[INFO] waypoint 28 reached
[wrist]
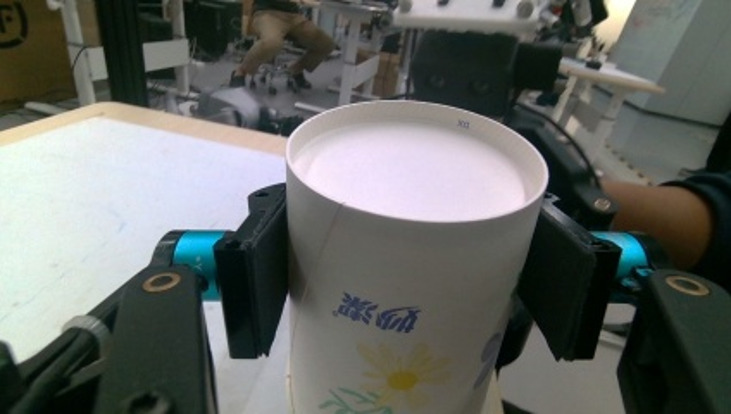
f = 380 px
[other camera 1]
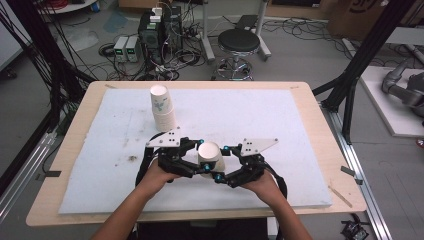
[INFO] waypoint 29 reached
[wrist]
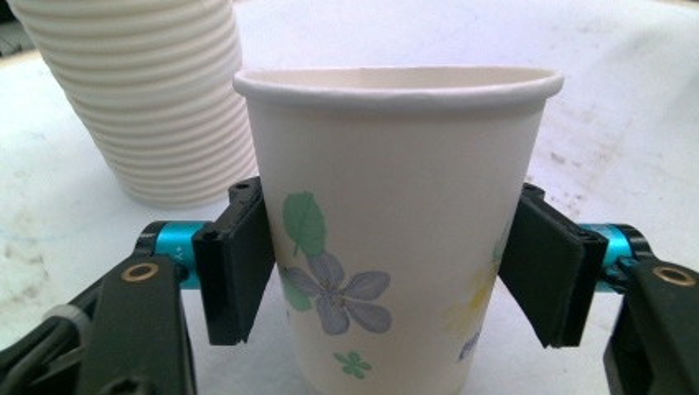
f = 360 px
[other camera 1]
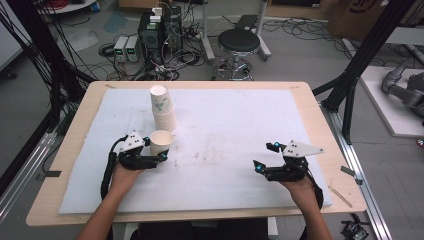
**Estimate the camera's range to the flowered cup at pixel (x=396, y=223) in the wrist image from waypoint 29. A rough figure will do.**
I'd estimate 6 centimeters.

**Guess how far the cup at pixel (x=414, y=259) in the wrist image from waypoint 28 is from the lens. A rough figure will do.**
About 6 centimeters.

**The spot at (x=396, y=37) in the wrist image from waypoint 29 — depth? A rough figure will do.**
32 centimeters.

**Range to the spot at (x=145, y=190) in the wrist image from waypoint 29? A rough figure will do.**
Roughly 16 centimeters.

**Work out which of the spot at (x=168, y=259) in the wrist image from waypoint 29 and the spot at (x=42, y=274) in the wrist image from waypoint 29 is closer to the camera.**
That's the spot at (x=168, y=259) in the wrist image from waypoint 29.

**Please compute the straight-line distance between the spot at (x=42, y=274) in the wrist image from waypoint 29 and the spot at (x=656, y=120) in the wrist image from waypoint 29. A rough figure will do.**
Around 34 centimeters.

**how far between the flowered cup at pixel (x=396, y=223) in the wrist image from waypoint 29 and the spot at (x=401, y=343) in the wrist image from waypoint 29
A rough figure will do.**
About 3 centimeters.

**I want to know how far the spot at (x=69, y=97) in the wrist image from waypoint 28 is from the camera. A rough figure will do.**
The camera is 215 centimeters from the spot at (x=69, y=97) in the wrist image from waypoint 28.

